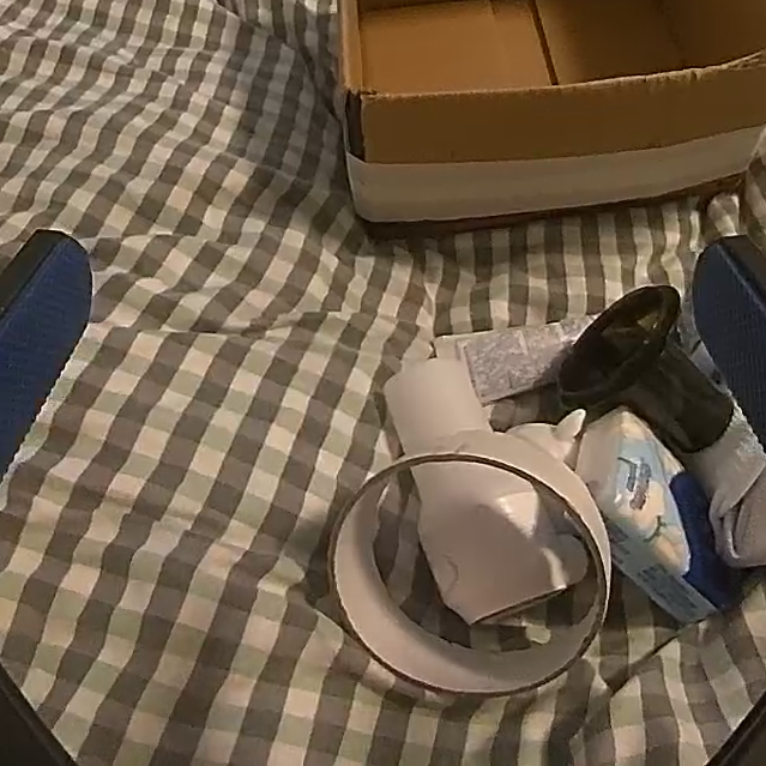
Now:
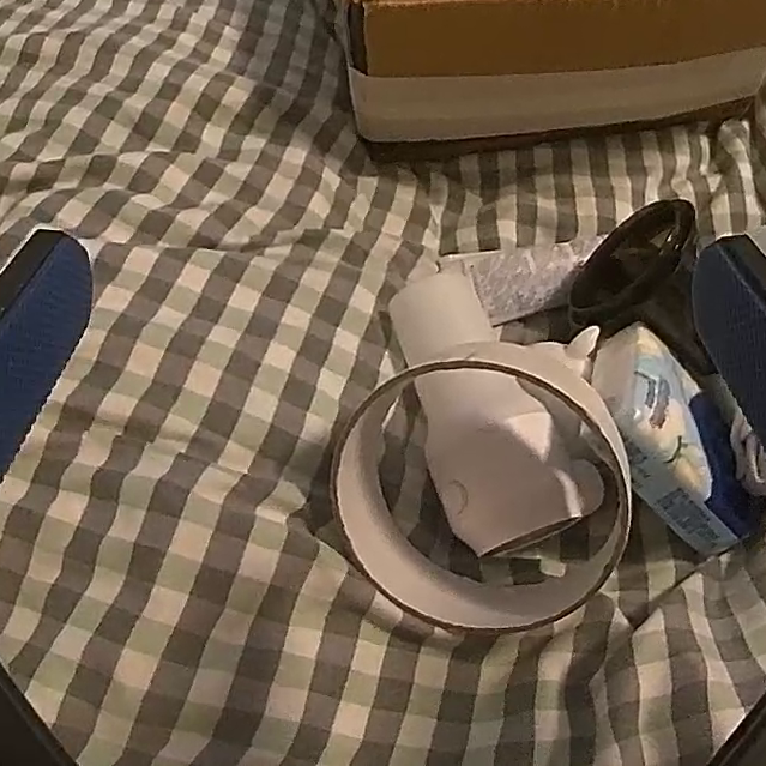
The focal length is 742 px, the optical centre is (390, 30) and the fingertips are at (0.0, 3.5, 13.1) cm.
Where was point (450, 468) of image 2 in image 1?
[442, 545]
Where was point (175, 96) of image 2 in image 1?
[177, 179]
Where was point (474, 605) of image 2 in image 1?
[463, 671]
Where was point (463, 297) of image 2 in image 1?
[456, 383]
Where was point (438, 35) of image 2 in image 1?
[434, 123]
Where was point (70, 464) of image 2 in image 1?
[81, 539]
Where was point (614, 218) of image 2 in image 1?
[603, 298]
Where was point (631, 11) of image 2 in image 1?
[624, 98]
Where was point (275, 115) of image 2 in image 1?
[274, 197]
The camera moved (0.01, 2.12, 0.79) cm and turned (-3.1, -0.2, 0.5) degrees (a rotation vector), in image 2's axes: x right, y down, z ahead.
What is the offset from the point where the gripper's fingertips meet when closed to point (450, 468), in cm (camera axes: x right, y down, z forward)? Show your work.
Same point in image 1: (442, 545)
Lens distortion: too large to triangulate
Estimated depth: about 19.9 cm
Right of the camera: about 1.8 cm
Down from the camera: about 13.5 cm
Offset = (right, down, depth) - fingertips = (1.8, 13.5, 19.9) - (0.0, 3.5, 13.1) = (1.8, 10.0, 6.8) cm
Would the fingertips close on that exact spot? no
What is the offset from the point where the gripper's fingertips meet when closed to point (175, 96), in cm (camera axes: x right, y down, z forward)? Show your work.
Same point in image 1: (177, 179)
Lens distortion: too large to triangulate
Estimated depth: about 31.4 cm
Right of the camera: about -9.4 cm
Down from the camera: about 2.9 cm
Offset = (right, down, depth) - fingertips = (-9.4, 2.9, 31.4) - (0.0, 3.5, 13.1) = (-9.4, -0.6, 18.3) cm
Would the fingertips close on that exact spot? no
